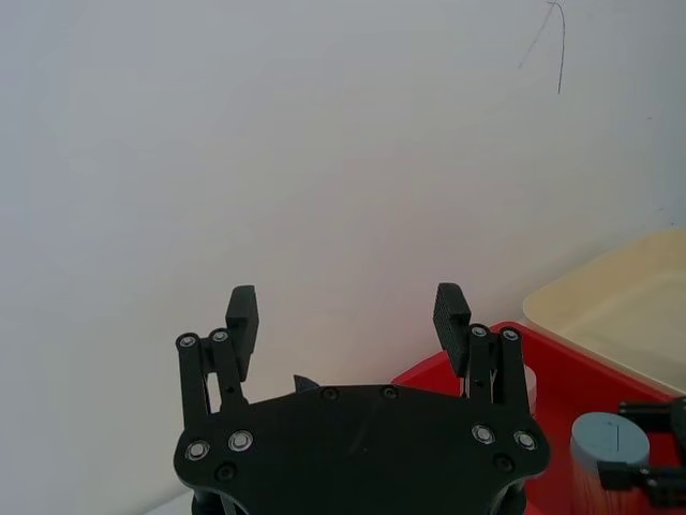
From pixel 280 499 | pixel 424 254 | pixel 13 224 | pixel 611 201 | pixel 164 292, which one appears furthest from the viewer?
pixel 611 201

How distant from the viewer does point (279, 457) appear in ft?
0.326

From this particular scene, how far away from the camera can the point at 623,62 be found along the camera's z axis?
24.04 inches

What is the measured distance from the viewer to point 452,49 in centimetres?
47.9

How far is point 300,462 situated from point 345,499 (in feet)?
0.044

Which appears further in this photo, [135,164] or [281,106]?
[281,106]

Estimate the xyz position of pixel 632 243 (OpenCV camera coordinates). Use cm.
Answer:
(42.0, -2.8, 60.7)

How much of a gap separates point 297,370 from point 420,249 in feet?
0.685

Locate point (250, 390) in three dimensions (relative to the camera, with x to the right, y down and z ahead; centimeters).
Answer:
(-10.4, 14.3, 47.2)

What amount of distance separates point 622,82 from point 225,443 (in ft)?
2.449

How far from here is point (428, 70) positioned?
47.1 centimetres

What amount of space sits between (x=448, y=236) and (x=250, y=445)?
1.551ft

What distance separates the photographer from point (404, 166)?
48.7 centimetres

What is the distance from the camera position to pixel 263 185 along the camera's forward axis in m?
0.420

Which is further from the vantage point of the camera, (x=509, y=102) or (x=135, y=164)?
(x=509, y=102)

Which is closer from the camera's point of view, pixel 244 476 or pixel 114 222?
pixel 244 476

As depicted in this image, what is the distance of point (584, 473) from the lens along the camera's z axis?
0.315m

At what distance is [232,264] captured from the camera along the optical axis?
426mm

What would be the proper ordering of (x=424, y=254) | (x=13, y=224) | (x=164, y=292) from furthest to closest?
(x=424, y=254) → (x=164, y=292) → (x=13, y=224)

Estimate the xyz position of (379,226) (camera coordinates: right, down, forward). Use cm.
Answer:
(4.2, -4.1, 49.2)

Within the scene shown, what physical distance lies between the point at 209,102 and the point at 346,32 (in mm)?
156

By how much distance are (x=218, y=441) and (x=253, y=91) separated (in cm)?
35.8

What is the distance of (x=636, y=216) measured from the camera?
2.350ft
